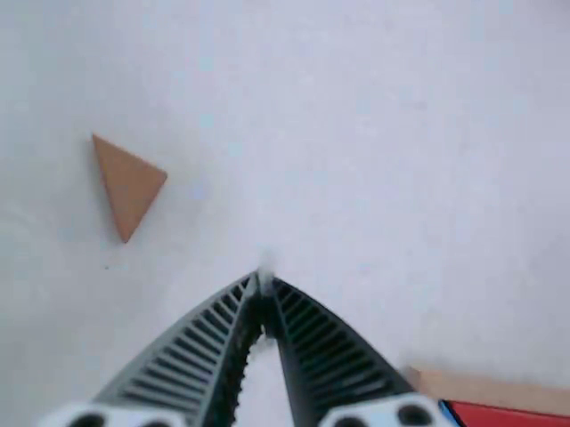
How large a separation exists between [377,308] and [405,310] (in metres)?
0.013

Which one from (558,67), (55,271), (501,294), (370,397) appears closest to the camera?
(370,397)

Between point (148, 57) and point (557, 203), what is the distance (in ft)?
0.681

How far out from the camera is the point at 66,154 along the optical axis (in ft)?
0.563

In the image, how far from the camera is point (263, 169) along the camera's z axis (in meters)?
0.182

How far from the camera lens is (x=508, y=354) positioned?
183 mm

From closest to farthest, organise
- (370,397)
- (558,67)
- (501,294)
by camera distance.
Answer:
(370,397) → (501,294) → (558,67)

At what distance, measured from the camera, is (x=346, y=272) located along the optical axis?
0.179 meters

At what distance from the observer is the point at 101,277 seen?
0.166 metres

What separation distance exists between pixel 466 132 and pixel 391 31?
0.205ft

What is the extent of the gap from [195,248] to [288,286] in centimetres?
6.4

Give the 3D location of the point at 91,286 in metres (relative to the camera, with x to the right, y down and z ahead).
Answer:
(-0.079, 0.030, 0.164)

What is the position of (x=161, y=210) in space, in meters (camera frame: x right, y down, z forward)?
(-0.053, -0.001, 0.173)

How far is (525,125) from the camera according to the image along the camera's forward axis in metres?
0.203

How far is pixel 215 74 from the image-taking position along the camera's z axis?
0.186 m

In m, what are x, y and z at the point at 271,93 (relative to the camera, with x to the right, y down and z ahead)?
(-0.006, -0.056, 0.188)

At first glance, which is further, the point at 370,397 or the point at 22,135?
the point at 22,135

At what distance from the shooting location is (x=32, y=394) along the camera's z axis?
155mm

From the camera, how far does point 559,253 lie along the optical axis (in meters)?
0.195

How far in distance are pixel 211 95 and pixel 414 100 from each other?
3.84 inches

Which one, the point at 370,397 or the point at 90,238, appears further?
the point at 90,238

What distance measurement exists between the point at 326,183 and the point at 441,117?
6.7 cm
